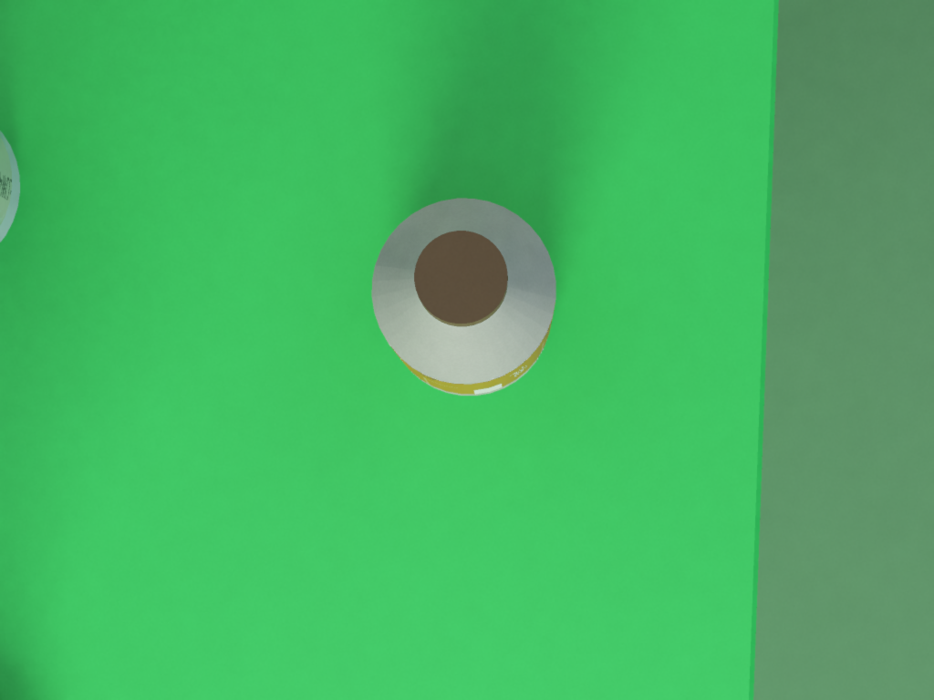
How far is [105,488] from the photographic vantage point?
89.8 cm

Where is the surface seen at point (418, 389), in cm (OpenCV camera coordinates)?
(-1.9, 1.5, 89.8)

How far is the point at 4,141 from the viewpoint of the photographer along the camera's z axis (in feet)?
2.94

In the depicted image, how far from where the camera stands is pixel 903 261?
1.51 m

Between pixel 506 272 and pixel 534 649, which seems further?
pixel 534 649

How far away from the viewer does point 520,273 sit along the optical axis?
0.78 m

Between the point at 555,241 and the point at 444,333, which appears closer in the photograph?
the point at 444,333

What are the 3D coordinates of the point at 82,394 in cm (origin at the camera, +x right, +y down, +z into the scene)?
(-14.7, 1.7, 90.1)

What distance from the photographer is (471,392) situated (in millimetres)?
869

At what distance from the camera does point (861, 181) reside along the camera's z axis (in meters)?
1.51

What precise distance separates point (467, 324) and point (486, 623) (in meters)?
0.18

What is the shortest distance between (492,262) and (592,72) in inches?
6.94

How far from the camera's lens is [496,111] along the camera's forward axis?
0.91 m

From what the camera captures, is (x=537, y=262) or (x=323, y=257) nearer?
(x=537, y=262)

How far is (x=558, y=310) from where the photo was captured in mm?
899

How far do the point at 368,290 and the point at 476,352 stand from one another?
0.13 m

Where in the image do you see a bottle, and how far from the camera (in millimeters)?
(465, 295), 752 millimeters

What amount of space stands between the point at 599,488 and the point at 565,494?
0.01m
